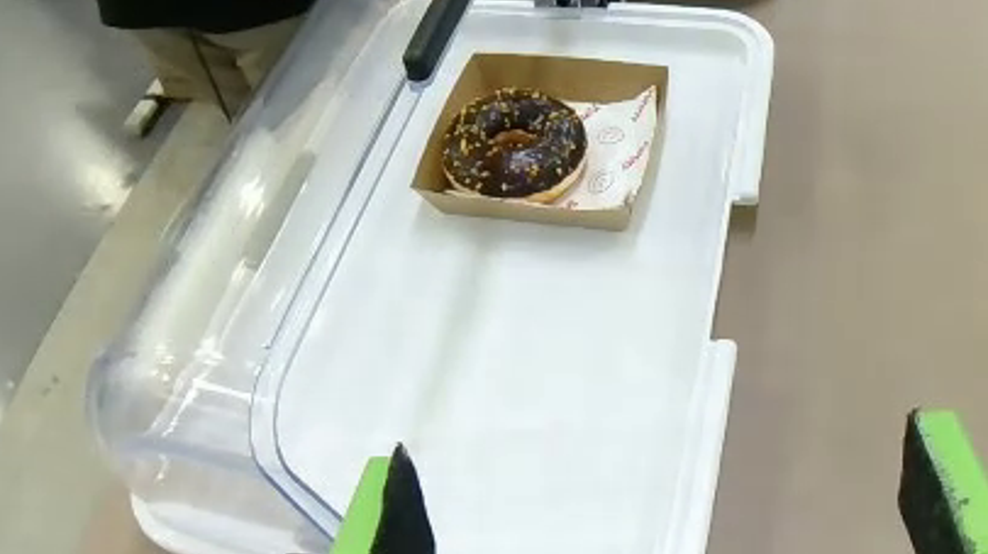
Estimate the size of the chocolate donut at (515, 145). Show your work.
Physical size ≈ 9.2 cm
Edges: (444, 135), (585, 153)
Size in the image = √((585 − 444)² + (153 − 135)²) = 142 px
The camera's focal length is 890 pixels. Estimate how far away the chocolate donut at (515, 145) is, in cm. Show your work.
Distance from the camera = focal length × physical size / size in the image = 890 × 9.2 / 142 = 57.7 cm
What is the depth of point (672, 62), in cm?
62.6
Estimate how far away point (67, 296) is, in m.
1.679
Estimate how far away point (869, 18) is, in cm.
65.9
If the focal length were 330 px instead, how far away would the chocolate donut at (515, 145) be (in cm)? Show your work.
Distance from the camera = focal length × physical size / size in the image = 330 × 9.2 / 142 = 21.4 cm
